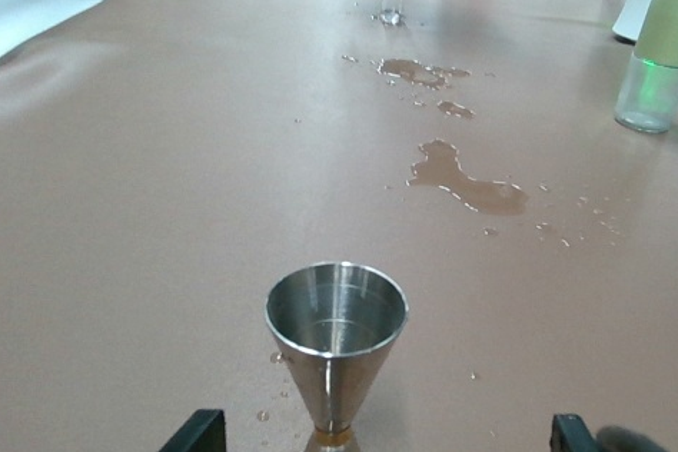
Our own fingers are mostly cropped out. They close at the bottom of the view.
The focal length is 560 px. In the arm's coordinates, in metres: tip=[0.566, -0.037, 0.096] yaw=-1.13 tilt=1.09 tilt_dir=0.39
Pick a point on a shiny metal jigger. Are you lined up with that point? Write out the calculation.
Shiny metal jigger: at (333, 391)
Going straight down, the gripper lands: below the image
Offset right in the image ≈ -0.019 m
Offset up in the image ≈ 0.021 m
Image right, in the arm's axes = (cos(yaw), sin(yaw)) = (cos(-1.13), sin(-1.13)) = (0.427, -0.904)
Image up, in the arm's axes = (-sin(yaw), cos(yaw)) = (0.904, 0.427)
Move = offset right * image right + offset up * image up = -0.019 * (0.427, -0.904) + 0.021 * (0.904, 0.427) = (0.011, 0.026) m
Goal = tip + move = (0.566, -0.037) + (0.011, 0.026) = (0.577, -0.011) m
Length of the move = sqrt(0.011^2 + 0.026^2) = 0.028 m
Lined up (within 0.02 m)? 0.028 >= 0.02, so no
